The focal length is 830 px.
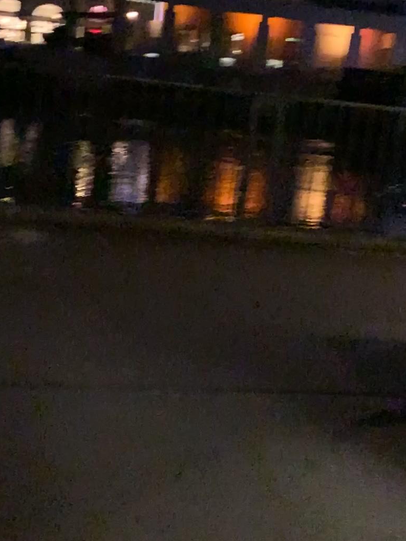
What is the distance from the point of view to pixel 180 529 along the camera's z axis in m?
2.41

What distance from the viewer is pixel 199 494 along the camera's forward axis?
8.57ft

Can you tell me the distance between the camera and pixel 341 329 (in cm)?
439

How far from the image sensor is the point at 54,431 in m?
2.93

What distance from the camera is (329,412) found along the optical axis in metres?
3.36

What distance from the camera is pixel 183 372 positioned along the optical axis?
3.58 m

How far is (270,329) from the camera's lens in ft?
14.0

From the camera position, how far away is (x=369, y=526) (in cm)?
252

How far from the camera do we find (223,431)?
3.07m
